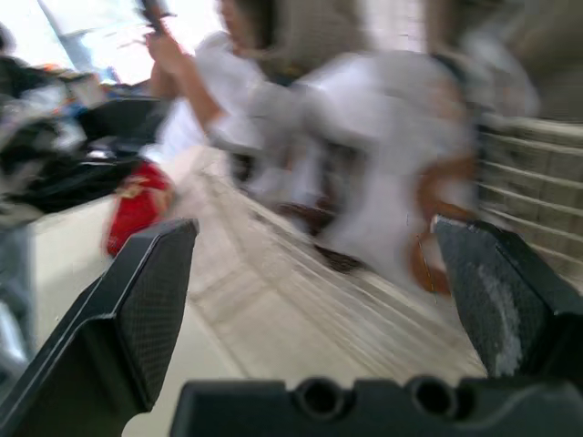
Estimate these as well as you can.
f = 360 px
Checking: how far is the spot at pixel (35, 211) from my camera right now, in metres?
0.215
Say whether the spot at pixel (493, 71) sits closer to the lens than the spot at pixel (131, 320) does.
no
How much distance separates the camera from the spot at pixel (317, 36), in metres?
0.206
Depth of the spot at pixel (408, 142) from the viewer, in metres?
0.121
